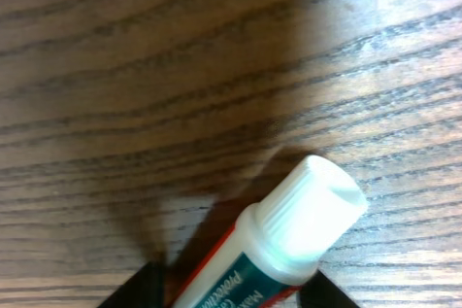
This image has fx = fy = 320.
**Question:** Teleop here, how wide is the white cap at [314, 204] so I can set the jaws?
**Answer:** 1.8cm

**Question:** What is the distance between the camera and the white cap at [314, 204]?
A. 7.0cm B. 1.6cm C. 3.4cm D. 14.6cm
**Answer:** A

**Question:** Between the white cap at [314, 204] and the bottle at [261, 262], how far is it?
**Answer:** 1.8cm

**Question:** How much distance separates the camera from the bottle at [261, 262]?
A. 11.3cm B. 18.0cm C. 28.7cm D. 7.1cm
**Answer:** D

